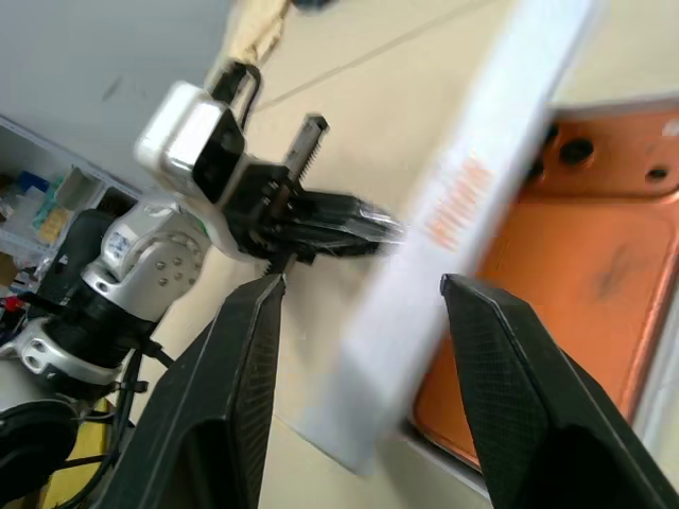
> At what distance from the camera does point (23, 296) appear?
27.2 cm.
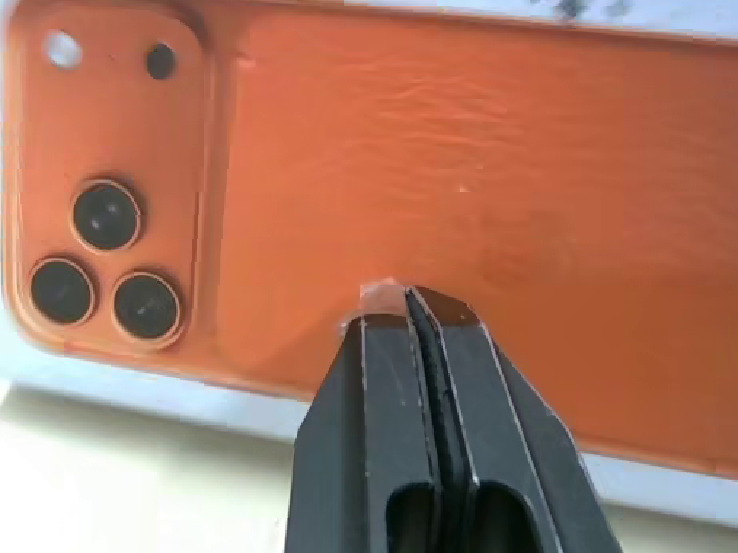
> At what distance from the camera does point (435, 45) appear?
9.6 cm.
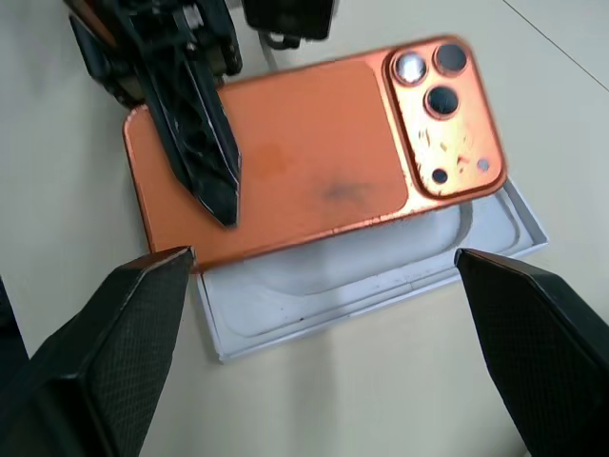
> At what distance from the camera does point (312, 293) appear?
19.0 cm.
